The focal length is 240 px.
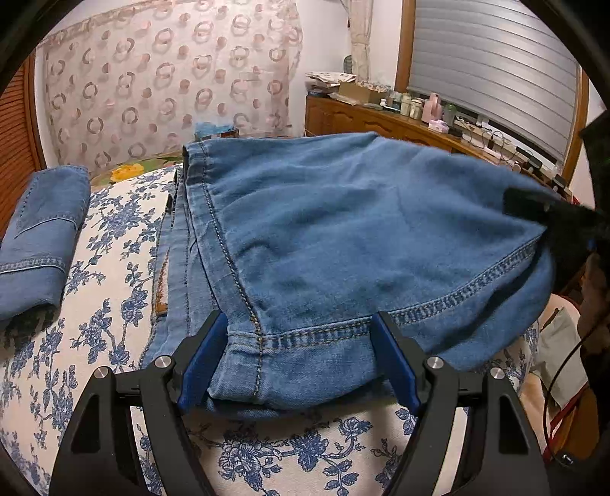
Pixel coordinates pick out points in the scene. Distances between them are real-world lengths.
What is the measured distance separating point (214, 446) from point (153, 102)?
2.027m

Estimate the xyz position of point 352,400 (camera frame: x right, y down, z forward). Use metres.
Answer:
(0.028, 0.076, 0.109)

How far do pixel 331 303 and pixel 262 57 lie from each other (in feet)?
7.071

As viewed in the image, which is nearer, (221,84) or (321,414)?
(321,414)

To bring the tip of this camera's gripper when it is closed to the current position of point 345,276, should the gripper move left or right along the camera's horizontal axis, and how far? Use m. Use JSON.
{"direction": "right", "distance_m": 0.023}

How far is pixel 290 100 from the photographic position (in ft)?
5.899

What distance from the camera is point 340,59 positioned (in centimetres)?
169.5

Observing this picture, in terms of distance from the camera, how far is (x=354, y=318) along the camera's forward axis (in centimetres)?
10.6

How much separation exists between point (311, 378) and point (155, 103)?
2.020 meters

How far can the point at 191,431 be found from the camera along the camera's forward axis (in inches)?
3.59

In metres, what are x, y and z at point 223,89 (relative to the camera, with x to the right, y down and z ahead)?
(-0.612, -1.350, 1.489)

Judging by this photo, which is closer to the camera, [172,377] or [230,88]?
[172,377]

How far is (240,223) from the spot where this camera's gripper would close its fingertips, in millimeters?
68

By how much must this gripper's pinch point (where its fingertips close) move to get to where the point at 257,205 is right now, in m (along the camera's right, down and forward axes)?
(-0.028, -0.070, 0.024)

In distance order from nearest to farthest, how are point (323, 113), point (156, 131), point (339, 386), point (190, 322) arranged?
1. point (339, 386)
2. point (190, 322)
3. point (156, 131)
4. point (323, 113)

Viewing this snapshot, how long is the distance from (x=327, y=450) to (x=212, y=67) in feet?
6.966

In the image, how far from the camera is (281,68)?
1.559m

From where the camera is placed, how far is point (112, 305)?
13.9 centimetres

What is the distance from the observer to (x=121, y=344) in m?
0.119

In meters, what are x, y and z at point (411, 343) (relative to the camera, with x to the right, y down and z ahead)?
(0.043, 0.033, 0.081)

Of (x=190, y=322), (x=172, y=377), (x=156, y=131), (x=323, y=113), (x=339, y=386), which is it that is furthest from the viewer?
(x=323, y=113)

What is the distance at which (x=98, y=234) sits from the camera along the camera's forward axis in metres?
0.195

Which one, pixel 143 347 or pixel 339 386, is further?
pixel 143 347

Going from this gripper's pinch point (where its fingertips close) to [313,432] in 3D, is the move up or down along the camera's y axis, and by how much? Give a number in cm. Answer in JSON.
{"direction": "down", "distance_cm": 5.6}

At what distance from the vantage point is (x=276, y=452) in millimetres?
90

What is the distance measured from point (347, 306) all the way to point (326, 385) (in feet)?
0.125

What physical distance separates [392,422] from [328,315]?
76 mm
